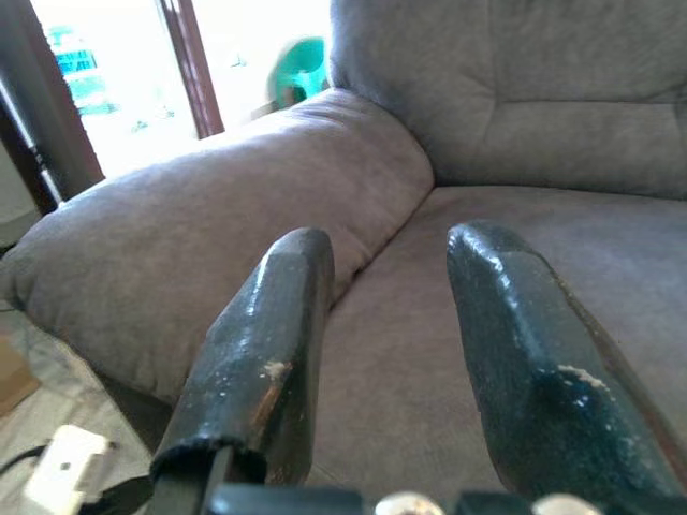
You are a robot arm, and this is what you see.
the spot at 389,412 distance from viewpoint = 32.5 cm
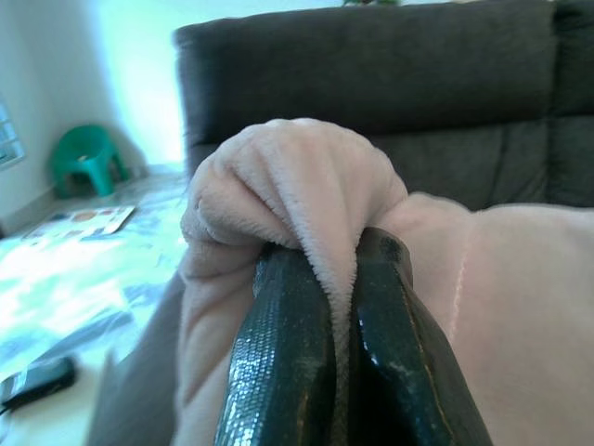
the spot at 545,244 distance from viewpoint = 11.1 cm
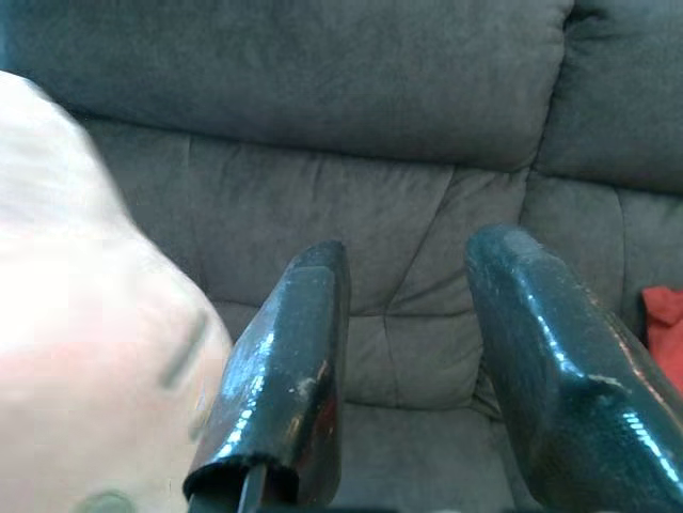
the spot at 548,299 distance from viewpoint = 6.3 cm
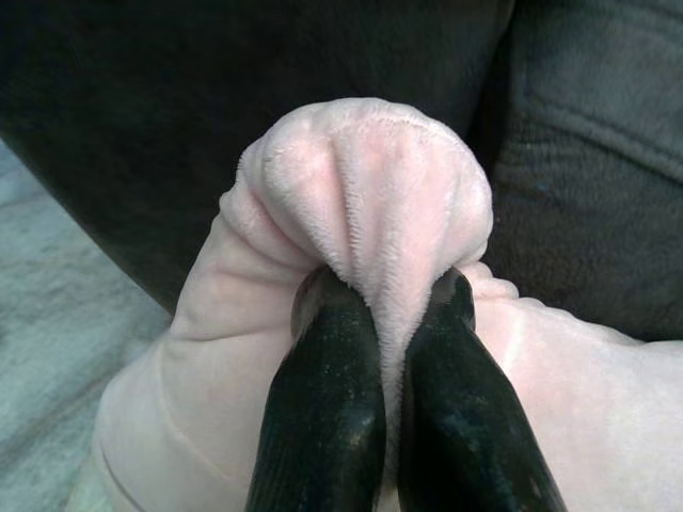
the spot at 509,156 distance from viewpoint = 13.8 cm
